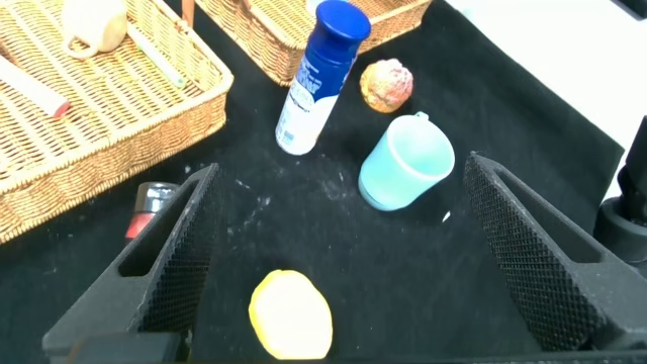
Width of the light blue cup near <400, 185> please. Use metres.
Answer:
0.073 metres
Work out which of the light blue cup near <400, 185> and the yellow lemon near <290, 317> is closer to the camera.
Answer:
the yellow lemon
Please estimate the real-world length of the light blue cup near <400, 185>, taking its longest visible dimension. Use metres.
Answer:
0.113 metres
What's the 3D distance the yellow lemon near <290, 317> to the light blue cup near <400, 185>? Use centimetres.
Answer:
17.6 centimetres
